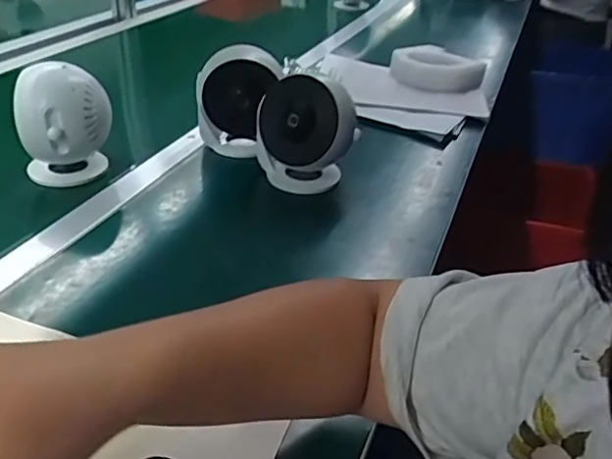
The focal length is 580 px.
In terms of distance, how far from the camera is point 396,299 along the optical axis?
0.350m

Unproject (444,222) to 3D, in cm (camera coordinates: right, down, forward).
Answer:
(15.9, -0.8, 66.8)

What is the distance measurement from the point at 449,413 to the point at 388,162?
20.40 inches

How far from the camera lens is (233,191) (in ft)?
2.350

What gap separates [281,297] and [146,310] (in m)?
0.231

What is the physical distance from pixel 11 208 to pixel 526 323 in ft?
1.959

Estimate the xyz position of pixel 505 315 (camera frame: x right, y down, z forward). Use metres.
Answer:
(0.104, 0.045, 0.304)

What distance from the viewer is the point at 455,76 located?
3.362 feet

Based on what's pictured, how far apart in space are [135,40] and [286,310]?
1.199 metres

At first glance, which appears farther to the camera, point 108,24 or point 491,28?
point 491,28

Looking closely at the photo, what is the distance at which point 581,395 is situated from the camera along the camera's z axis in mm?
257

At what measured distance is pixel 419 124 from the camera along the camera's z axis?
2.912 feet

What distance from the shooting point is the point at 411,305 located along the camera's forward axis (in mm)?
339

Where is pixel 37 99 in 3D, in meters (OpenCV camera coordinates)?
(-0.295, -0.143, 0.643)

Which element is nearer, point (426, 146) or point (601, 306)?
point (601, 306)

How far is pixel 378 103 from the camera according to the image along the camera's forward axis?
3.108ft

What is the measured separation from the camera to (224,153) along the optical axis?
79.8cm

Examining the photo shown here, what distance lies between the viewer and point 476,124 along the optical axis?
0.915 m

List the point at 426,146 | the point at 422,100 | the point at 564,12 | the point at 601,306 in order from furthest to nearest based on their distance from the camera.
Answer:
the point at 564,12 > the point at 422,100 > the point at 426,146 > the point at 601,306

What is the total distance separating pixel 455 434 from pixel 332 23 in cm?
174.1

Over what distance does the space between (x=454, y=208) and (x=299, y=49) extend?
164.2cm

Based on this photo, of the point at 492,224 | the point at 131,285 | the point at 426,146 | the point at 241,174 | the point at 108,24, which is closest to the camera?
the point at 131,285
